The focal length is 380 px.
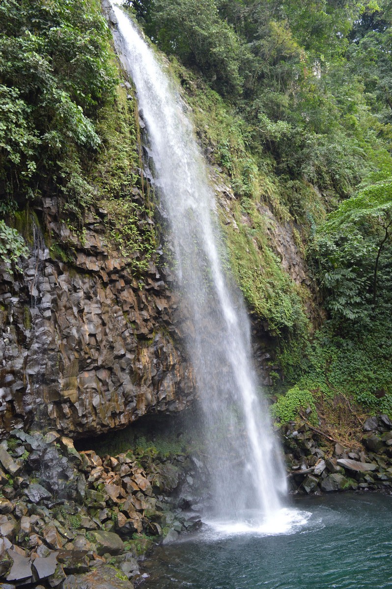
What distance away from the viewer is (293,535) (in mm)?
7805

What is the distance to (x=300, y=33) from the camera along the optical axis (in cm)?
1911

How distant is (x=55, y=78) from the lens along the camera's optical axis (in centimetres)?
784

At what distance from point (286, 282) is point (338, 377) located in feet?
11.9

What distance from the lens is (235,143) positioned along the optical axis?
49.0ft

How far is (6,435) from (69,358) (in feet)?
5.92

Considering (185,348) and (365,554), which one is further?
(185,348)

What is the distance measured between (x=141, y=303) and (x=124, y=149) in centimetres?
429

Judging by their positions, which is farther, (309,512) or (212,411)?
(212,411)

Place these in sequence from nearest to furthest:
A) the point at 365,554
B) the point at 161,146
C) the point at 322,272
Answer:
the point at 365,554
the point at 161,146
the point at 322,272

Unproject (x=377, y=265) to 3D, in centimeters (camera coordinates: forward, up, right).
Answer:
(1398, 108, 670)

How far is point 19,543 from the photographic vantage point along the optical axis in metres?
5.53

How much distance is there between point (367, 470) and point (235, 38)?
1718 centimetres

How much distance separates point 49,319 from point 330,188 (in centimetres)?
1483

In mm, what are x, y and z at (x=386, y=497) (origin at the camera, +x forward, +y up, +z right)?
(9391, -5035, 4731)

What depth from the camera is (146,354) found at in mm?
9406

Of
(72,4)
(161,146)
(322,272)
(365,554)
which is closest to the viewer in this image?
(365,554)

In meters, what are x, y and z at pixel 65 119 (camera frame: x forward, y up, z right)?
(7.90, 3.65, -2.73)

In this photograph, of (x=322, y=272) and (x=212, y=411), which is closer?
(x=212, y=411)

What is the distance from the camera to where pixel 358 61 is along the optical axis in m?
24.5

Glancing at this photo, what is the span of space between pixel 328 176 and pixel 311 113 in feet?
9.92

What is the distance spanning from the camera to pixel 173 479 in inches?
361

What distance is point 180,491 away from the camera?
9.21m
